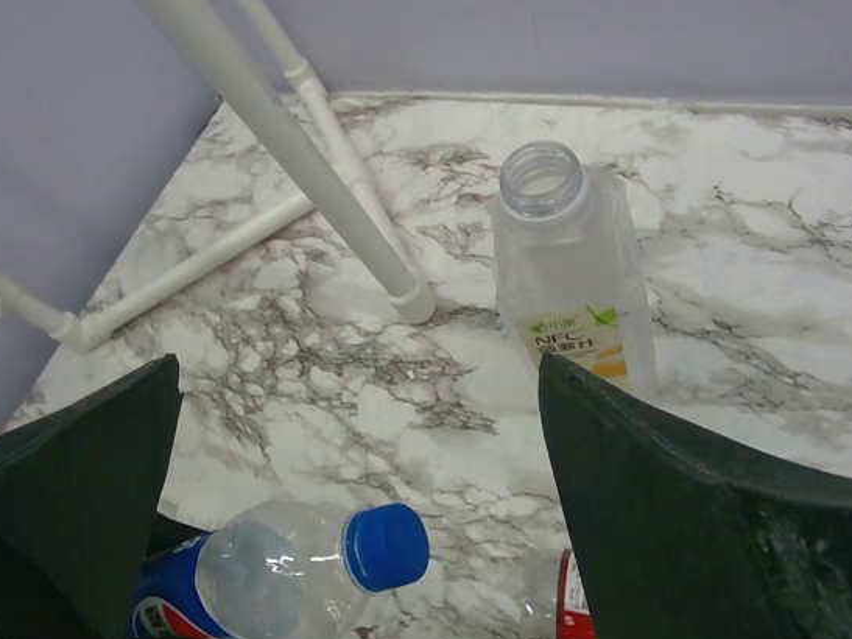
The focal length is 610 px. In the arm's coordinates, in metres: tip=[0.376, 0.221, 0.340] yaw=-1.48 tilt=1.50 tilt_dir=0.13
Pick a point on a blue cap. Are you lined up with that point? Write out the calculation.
Blue cap: at (387, 547)
Going straight down, the gripper lands at: (574, 587)
Error right in the picture ≈ -0.033 m
Error up in the picture ≈ -0.018 m (as if seen from straight overhead; perspective puts the point's pixel above the landing spot)
Picture right, in the arm's axes = (cos(yaw), sin(yaw)) = (cos(-1.48), sin(-1.48)) = (0.091, -0.996)
Picture up, in the arm's axes = (-sin(yaw), cos(yaw)) = (0.996, 0.091)
Move = error right × picture right + error up × picture up = -0.033 × (0.091, -0.996) + (-0.018) × (0.996, 0.091) = (-0.021, 0.031) m
Target = tip + move = (0.376, 0.221) + (-0.021, 0.031) = (0.355, 0.252) m
Length of the move = √((-0.021)² + 0.031²) = 0.037 m
Lined up (within 0.02 m)? 0.037 ≥ 0.02, so no
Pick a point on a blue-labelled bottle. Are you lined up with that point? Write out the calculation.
Blue-labelled bottle: at (287, 575)
Going straight down, the gripper lands at: (574, 587)
Error right in the picture ≈ -0.077 m
Error up in the picture ≈ -0.023 m
Picture right, in the arm's axes = (cos(yaw), sin(yaw)) = (cos(-1.48), sin(-1.48)) = (0.091, -0.996)
Picture up, in the arm's axes = (-sin(yaw), cos(yaw)) = (0.996, 0.091)
Move = error right × picture right + error up × picture up = -0.077 × (0.091, -0.996) + (-0.023) × (0.996, 0.091) = (-0.030, 0.075) m
Target = tip + move = (0.376, 0.221) + (-0.030, 0.075) = (0.346, 0.296) m
Length of the move = √((-0.030)² + 0.075²) = 0.081 m
Lined up (within 0.02 m)? 0.081 ≥ 0.02, so no
